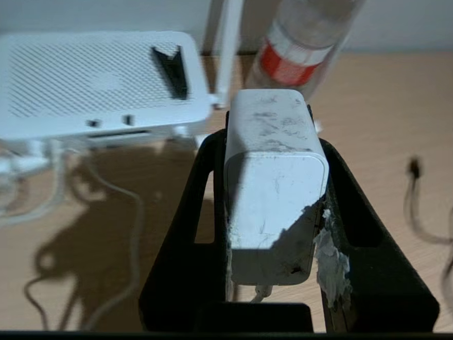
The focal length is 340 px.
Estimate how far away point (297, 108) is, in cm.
11.3
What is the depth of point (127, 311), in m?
0.272
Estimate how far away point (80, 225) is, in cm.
29.2
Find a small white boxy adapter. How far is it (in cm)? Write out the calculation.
Position in the image: (275, 185)
Endpoints: (225, 188), (326, 188)
Span in pixels = 326 − 225 = 101 px
Actual span ≈ 2.9 cm
Distance from the camera = focal length × actual span / span in pixels = 340 × 2.9 / 101 = 9.8 cm
